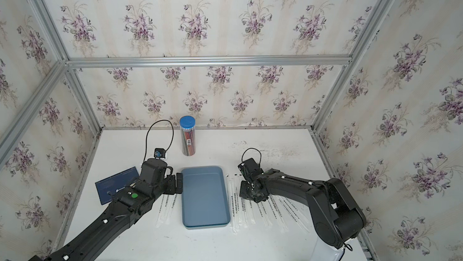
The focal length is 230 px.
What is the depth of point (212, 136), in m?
1.261
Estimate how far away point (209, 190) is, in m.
0.988
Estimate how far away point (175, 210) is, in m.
0.934
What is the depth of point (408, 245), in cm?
76.0
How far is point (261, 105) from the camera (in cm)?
118.8
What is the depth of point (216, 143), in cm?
116.9
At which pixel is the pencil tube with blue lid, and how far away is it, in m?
(187, 123), 0.978 m
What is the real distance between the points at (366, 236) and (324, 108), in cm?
61.3
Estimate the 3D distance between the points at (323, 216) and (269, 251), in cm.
40.7
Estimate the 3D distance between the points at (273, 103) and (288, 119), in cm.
14.9
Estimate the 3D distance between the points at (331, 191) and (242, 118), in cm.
74.9
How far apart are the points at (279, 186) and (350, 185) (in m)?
0.601
